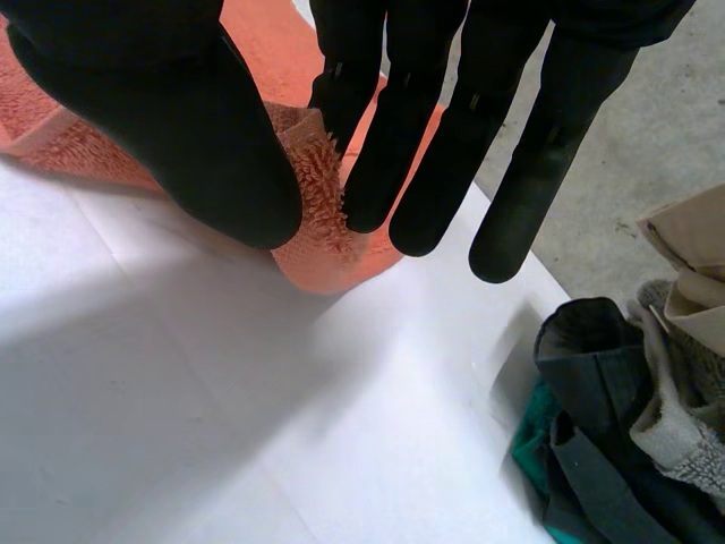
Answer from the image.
Input: Is the surface at (122, 282) at a shallower depth than the surface at (54, 422)? (yes/no)
Output: No
Input: How far away does the surface at (230, 469) sit from the point where this was shot? I need it in inches. Just the number.
Output: 5.9
Input: Is the distance from the camera to the surface at (232, 261) greater than the distance to the surface at (526, 407)? (yes/no)
Output: No
Input: At what distance from the camera does the surface at (469, 430) appear? I need it in inches. Just the number.
Output: 10.0
Input: Say the depth of the surface at (472, 423). I need it in inches. Just the number.
Output: 10.2
Input: Kindly provide the distance between the surface at (230, 469) and the surface at (232, 261). I need it in inches. Just the number.
Output: 3.7
Input: Say how far the surface at (526, 407) is from the surface at (472, 423). I need it in inches. Just the number.
Output: 3.0
